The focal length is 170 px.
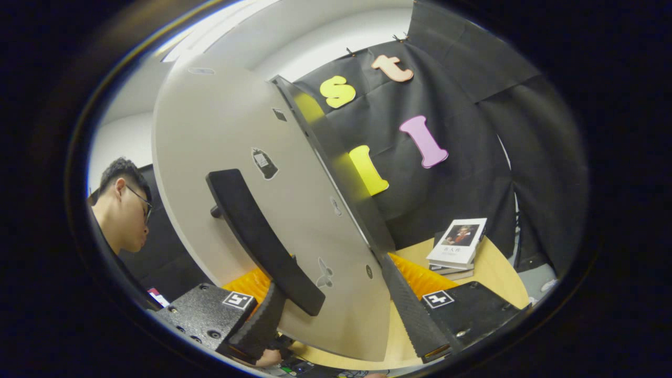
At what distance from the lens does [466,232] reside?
0.422m

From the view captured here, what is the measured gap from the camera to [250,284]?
85 millimetres

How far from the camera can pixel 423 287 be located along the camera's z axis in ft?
0.266

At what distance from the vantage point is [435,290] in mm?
75

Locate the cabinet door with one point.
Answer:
[236, 158]

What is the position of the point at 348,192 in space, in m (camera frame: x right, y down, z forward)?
(0.029, 0.000, 0.414)

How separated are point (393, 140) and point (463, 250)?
0.697 metres

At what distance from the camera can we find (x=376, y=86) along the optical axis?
81.5cm

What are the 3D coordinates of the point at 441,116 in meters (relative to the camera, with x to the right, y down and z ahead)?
(0.589, -0.494, 0.718)

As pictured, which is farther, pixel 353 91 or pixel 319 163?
pixel 353 91

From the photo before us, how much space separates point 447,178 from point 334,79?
3.288 ft

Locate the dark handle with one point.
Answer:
(257,239)

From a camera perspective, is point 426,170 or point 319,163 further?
point 426,170

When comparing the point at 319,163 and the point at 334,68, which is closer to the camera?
the point at 319,163

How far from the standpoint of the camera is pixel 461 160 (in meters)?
0.722

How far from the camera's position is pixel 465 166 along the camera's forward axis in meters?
0.716

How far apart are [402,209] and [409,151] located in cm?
35.7

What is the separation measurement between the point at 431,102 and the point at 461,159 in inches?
16.17

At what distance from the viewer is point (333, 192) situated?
15.28 inches
